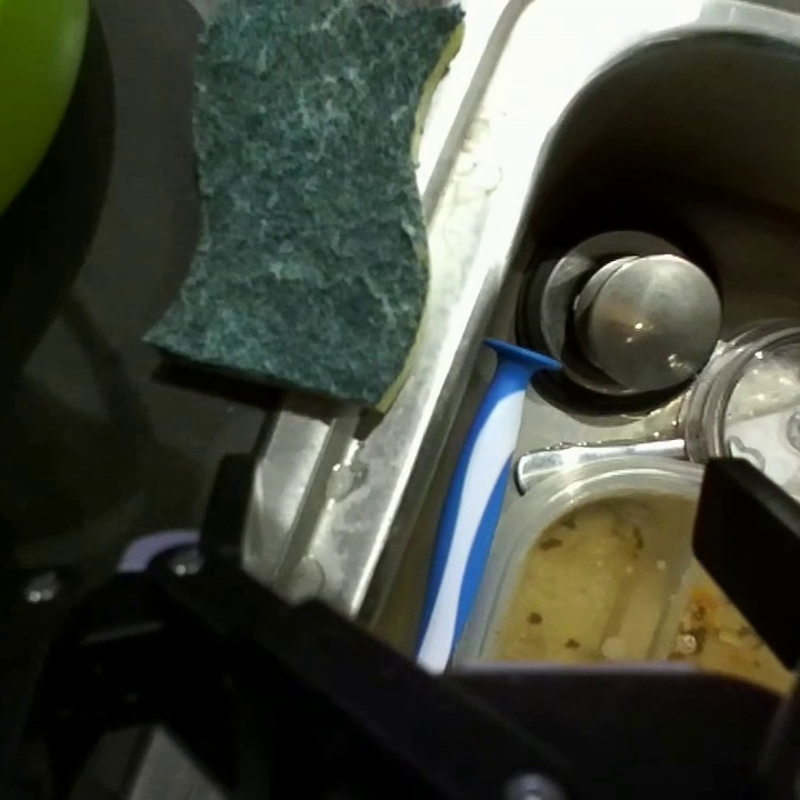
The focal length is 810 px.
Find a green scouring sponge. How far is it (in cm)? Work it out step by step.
Position in the image: (299, 307)
Edges: (199, 168), (420, 208)
Size in pixels = sqrt((420 - 199)**2 + (208 - 168)**2) = 225 px
True size ~ 6.2 cm
Depth = focal length * true size / size in pixels = 810 * 6.2 / 225 = 22.3 cm
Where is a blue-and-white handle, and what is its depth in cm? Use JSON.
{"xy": [481, 473], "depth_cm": 28.8}
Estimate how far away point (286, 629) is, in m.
0.093
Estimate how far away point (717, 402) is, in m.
0.331
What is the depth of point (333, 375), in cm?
21.0
